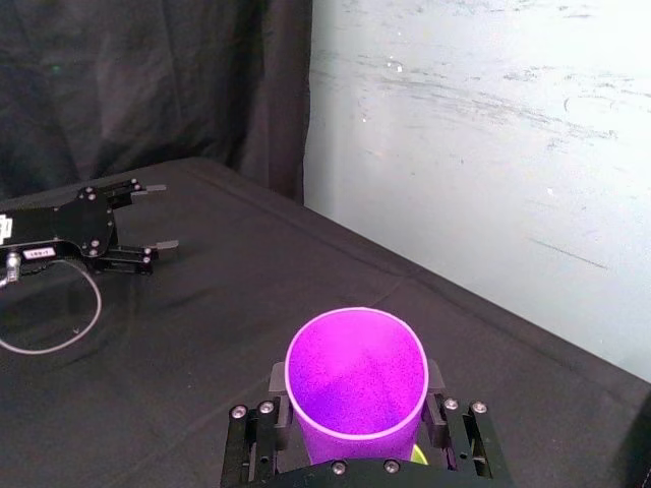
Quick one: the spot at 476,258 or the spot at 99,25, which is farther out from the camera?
spot at 476,258
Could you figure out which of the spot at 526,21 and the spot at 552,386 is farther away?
spot at 526,21
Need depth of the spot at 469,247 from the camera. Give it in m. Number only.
0.759
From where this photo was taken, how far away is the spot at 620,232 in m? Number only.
0.555
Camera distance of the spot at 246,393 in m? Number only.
0.347
